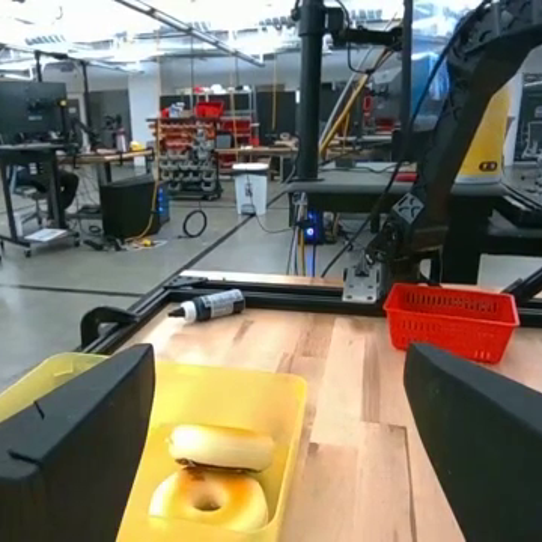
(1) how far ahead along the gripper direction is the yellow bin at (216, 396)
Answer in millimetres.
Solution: 300
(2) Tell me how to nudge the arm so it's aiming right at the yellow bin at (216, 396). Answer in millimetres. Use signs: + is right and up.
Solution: [-33, -211]
